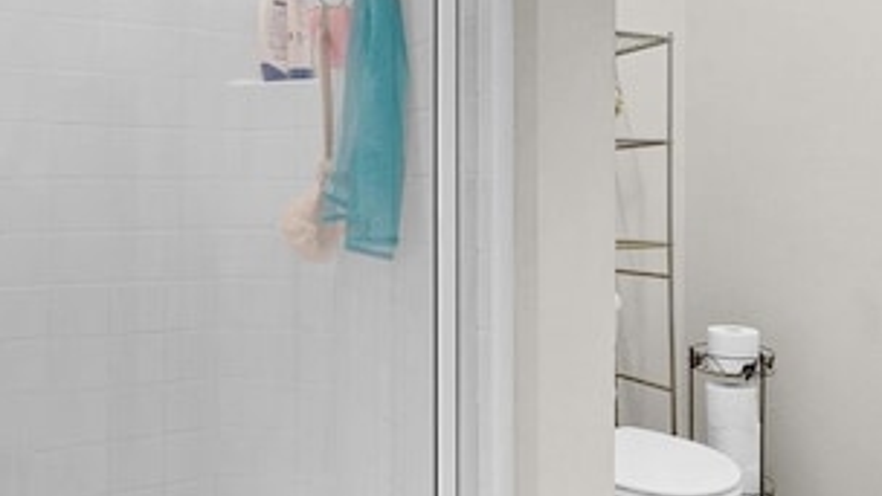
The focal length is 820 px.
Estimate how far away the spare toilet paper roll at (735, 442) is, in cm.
221.9
